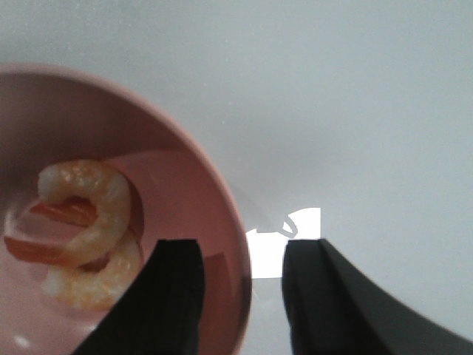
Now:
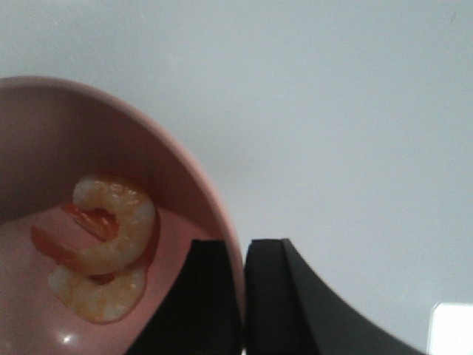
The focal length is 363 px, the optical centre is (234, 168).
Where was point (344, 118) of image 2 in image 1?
out of view
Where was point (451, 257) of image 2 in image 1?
out of view
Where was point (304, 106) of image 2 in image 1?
out of view
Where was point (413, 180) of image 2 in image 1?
out of view
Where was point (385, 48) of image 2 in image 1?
out of view
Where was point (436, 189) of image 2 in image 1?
out of view
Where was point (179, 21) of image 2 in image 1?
out of view
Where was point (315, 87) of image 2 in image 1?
out of view
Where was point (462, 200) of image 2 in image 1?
out of view
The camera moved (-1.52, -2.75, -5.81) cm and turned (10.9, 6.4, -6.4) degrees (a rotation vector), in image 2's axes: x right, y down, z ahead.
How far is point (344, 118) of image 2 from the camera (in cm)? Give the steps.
Match in image 1: out of view, so can't triangulate
Depth by eye: about 24.7 cm
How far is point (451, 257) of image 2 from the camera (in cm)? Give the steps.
Match in image 1: out of view, so can't triangulate
Depth by eye: about 25.6 cm
